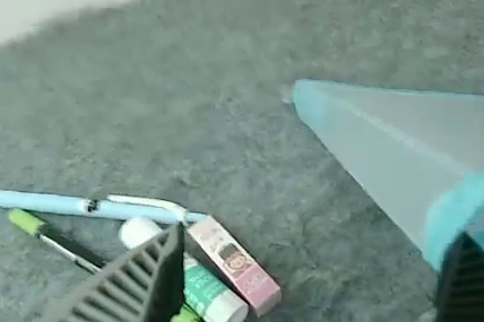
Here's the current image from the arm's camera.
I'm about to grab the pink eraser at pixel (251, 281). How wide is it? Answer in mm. Around 15 millimetres across.
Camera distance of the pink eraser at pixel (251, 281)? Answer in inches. Around 10 inches.
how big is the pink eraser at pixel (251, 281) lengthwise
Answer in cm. Estimated 6 centimetres.
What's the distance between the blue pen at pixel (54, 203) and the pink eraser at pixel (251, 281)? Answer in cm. That's roughly 13 centimetres.
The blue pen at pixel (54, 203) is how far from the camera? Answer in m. Maybe 0.29 metres.
